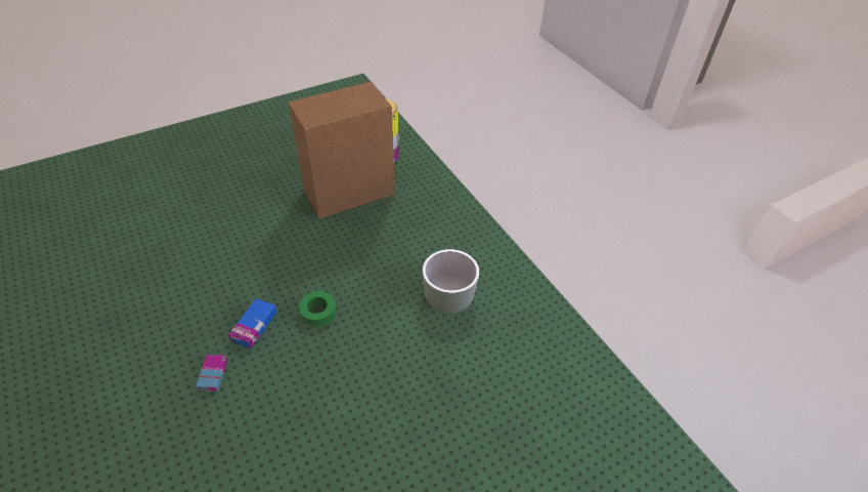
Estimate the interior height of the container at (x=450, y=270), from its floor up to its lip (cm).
5.3
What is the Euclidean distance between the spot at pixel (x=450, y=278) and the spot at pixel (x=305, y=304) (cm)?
24.1
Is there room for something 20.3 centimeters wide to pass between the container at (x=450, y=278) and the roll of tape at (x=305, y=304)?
No
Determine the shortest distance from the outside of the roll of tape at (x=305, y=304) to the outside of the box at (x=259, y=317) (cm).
3.7
